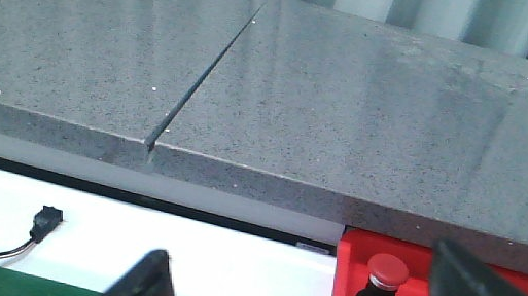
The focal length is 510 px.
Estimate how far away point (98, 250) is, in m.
0.514
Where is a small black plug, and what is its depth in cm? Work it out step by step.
Location: (49, 217)
Edges: (30, 236), (56, 209)
Size in the image = sqrt((56 - 30)**2 + (236 - 209)**2) = 37 px
True size ~ 3.8 cm
Depth = focal length * true size / size in the image = 510 * 3.8 / 37 = 52.4 cm
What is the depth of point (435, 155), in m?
0.640
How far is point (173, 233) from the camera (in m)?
0.555
